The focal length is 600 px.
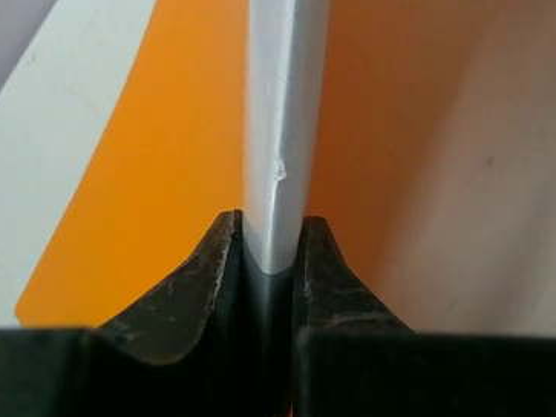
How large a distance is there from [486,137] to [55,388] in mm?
158

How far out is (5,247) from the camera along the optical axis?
1.159ft

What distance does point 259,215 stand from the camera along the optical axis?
110mm

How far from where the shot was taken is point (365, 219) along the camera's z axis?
0.192 metres

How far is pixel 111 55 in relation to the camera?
0.343 m

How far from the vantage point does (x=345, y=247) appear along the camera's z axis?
194 mm

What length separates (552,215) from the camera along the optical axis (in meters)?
0.153

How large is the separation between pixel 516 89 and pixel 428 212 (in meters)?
0.044

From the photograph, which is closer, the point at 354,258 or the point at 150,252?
the point at 354,258

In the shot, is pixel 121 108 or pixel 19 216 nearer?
pixel 121 108

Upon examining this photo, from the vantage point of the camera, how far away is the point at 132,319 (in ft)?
0.277

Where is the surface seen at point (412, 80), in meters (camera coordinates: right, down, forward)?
(0.045, -0.042, 0.196)

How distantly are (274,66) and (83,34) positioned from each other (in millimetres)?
319

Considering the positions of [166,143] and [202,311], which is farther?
[166,143]

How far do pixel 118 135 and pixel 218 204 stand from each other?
0.096 metres

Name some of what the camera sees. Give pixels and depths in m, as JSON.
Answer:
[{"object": "orange sheet", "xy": [172, 97], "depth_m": 0.270}, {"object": "white card", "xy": [287, 19], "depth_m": 0.090}]

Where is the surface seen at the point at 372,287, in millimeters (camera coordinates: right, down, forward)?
(29, 24, 183)

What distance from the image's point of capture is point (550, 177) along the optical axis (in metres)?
0.156
